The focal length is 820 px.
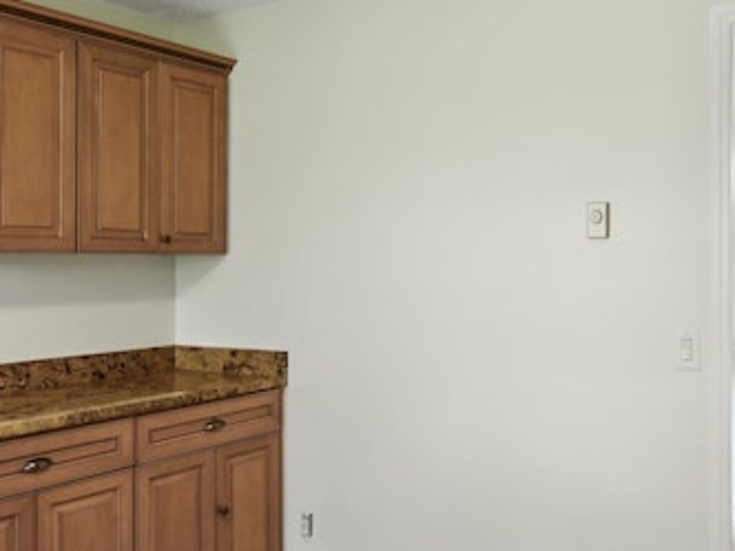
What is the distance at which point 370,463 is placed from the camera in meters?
3.38

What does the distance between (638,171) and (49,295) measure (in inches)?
94.3

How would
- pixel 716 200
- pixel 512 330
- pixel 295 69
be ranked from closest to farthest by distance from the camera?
1. pixel 716 200
2. pixel 512 330
3. pixel 295 69

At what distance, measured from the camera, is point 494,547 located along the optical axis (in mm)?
3043

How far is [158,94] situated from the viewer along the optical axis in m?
3.48

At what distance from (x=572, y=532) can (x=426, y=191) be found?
1.37m

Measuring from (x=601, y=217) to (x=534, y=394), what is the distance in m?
0.69

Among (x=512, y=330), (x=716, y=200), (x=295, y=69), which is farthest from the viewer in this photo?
(x=295, y=69)

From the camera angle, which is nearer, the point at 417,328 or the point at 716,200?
the point at 716,200

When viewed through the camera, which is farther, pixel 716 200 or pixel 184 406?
pixel 184 406

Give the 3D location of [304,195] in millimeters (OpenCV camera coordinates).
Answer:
(-261, -343, 3556)

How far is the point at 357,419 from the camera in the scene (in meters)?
3.41

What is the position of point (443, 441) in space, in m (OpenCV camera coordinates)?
(0.30, 0.64, 3.17)

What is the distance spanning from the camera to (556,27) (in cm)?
284

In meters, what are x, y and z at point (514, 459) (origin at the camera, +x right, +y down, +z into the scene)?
(0.54, 0.67, 2.99)

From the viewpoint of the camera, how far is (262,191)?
3.70 metres

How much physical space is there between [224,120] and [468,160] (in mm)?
1261

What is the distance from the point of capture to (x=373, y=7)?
10.9 feet

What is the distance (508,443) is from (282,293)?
1.21 metres

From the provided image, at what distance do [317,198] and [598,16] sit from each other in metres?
1.39

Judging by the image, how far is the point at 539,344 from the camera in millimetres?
2922

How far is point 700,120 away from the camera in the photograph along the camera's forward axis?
2.54m

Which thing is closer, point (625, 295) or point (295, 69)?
point (625, 295)
